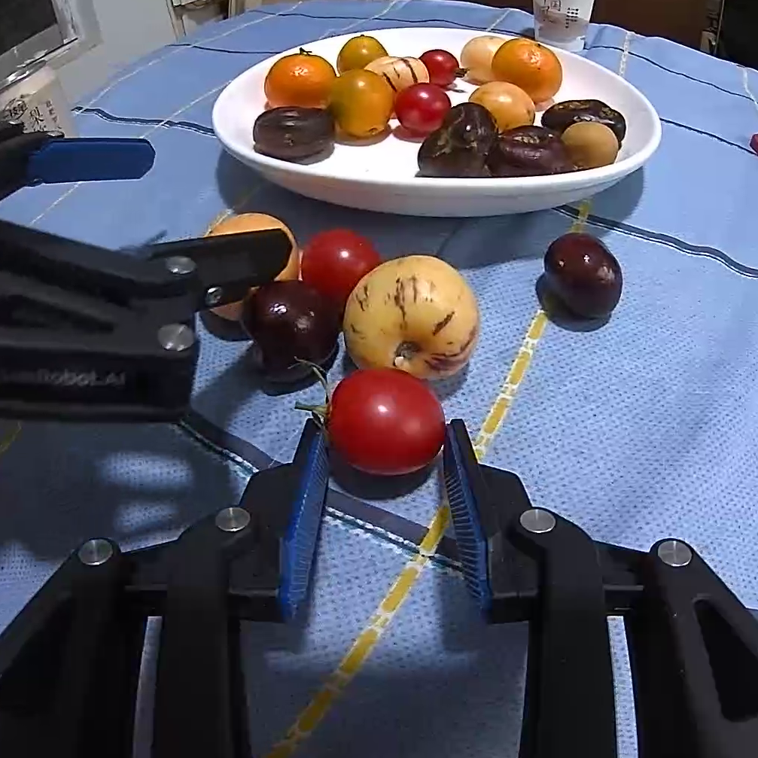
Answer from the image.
[request] How far does the camera sit from the streaked yellow fruit?
[reply] 12.9 cm
[request] Hey, how wide's the small red tomato?
[reply] 3.0 cm
[request] Looking at this photo, is the white plate or the small red tomato farther from where the picture was taken?
[reply] The white plate
[request] Taking depth into account, what's the distance between the paper cup at (561, 8) and the small red tomato at (386, 421)?
[reply] 43.9 cm
